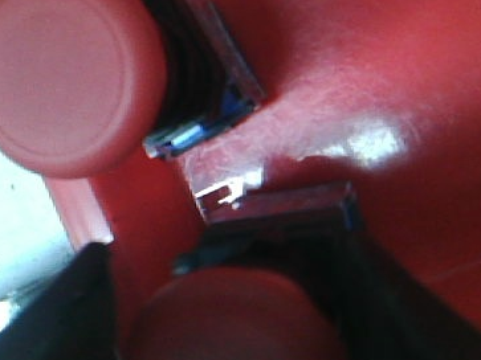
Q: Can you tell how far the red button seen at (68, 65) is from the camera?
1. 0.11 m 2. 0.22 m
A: 1
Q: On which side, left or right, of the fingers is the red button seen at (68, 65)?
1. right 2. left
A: 2
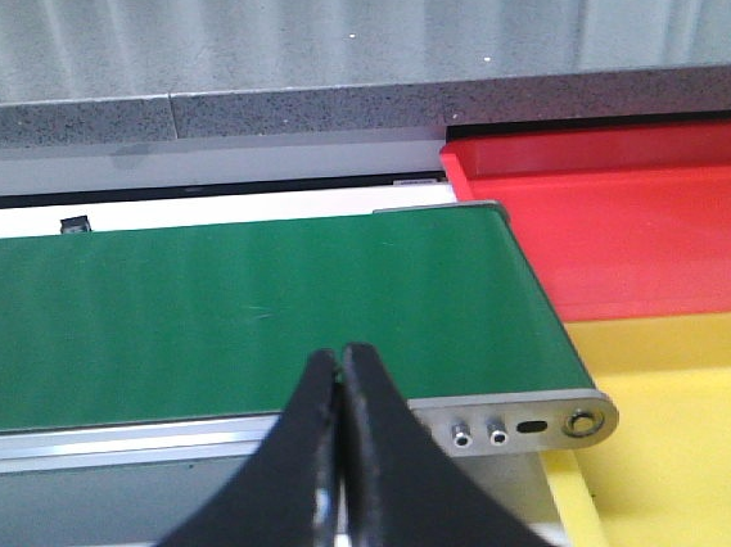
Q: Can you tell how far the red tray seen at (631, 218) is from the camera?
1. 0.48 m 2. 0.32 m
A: 1
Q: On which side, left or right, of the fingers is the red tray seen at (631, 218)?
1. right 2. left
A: 1
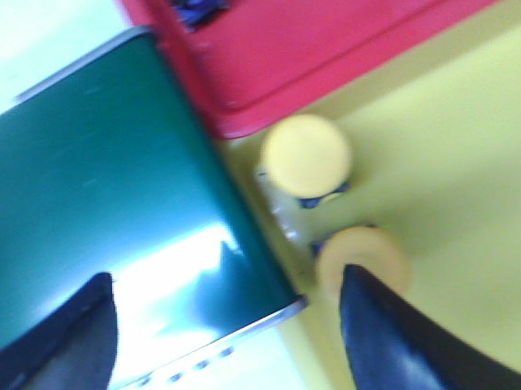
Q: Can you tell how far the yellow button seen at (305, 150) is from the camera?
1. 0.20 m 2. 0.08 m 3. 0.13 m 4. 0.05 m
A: 1
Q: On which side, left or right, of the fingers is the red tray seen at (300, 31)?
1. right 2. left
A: 1
